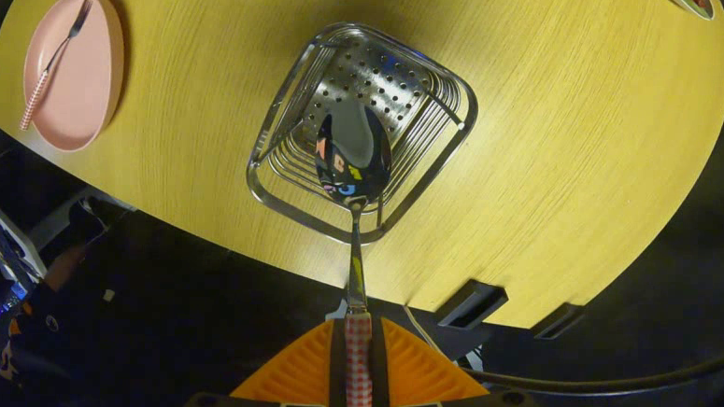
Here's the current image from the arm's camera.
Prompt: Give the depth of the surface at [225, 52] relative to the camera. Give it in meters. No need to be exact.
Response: From where the picture was taken, the surface at [225, 52] is about 0.19 m away.

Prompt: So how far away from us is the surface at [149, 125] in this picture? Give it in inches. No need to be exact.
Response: The estimated depth of the surface at [149, 125] from the camera is 9 in.

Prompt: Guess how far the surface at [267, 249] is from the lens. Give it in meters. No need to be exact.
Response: Measured from the camera, the surface at [267, 249] is 0.30 m away.

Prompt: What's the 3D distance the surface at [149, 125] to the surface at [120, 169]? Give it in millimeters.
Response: The surface at [149, 125] and the surface at [120, 169] sit about 82 mm from each other.

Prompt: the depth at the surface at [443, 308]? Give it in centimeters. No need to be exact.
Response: The distance from the camera to the surface at [443, 308] is 32 cm.

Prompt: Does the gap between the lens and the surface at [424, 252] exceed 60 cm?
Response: no

